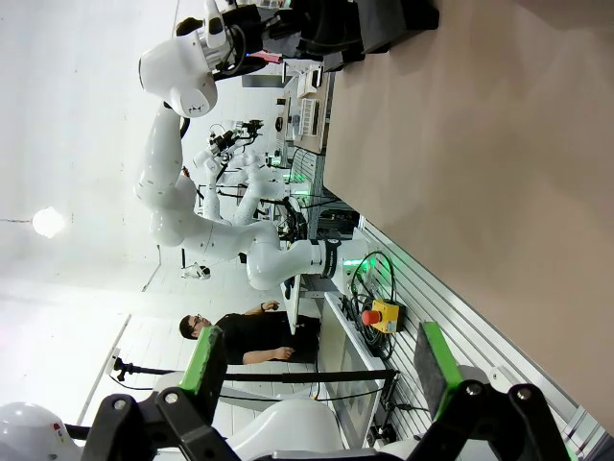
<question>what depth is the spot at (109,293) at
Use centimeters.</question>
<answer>388.9 cm</answer>
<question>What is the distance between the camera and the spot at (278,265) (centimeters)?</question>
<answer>103.6 cm</answer>
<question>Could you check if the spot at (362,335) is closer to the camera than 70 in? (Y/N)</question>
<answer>Y</answer>
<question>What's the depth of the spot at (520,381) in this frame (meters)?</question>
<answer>0.434 m</answer>
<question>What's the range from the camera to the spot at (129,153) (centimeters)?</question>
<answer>449.6 cm</answer>
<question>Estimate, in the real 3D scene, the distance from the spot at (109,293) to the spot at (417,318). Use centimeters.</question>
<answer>419.6 cm</answer>
